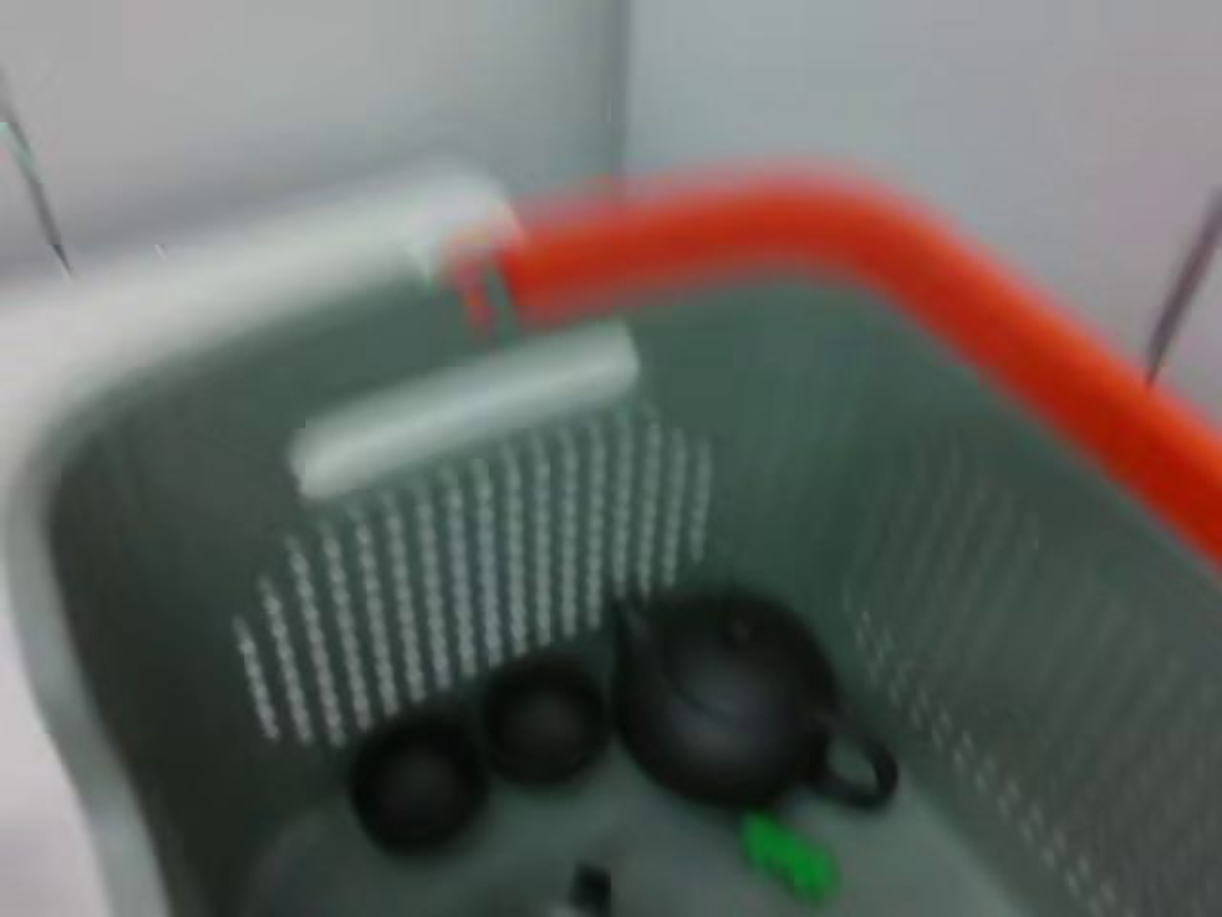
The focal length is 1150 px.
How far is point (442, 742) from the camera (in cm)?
41.7
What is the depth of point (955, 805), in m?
0.412
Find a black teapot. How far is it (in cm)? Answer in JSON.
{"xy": [728, 715], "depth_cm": 39.7}
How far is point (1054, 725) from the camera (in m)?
0.352
